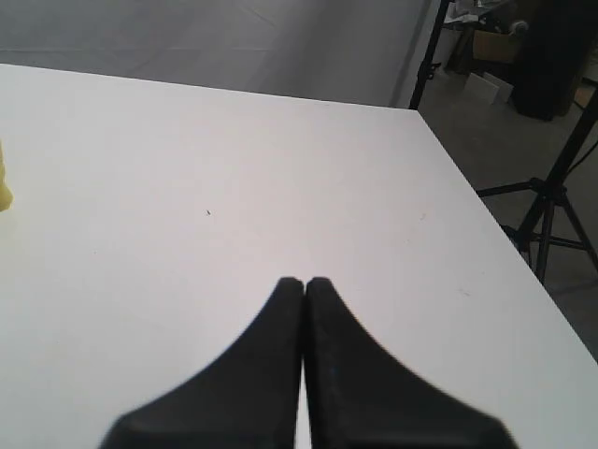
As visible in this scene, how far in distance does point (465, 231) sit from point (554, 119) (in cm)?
322.2

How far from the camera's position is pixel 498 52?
359.9cm

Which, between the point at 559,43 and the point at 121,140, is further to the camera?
the point at 559,43

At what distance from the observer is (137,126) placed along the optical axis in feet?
1.77

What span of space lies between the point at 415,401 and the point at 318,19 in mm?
1181

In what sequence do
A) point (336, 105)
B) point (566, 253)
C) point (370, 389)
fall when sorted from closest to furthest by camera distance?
point (370, 389), point (336, 105), point (566, 253)

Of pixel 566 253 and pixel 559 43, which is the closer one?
pixel 566 253

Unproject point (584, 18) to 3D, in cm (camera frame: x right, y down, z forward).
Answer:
(179.6, -118.2, 291.0)

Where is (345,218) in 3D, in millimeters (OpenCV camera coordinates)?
(47, 12, 457)

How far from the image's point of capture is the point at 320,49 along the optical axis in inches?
46.28

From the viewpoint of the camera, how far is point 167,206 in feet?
1.40

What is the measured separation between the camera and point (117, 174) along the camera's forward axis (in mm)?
453

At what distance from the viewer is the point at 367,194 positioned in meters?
0.50

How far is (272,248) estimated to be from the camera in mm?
401

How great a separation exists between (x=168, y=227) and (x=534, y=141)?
2.86m

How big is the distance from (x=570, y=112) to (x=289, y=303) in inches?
151.96

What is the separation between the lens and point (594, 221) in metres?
2.06
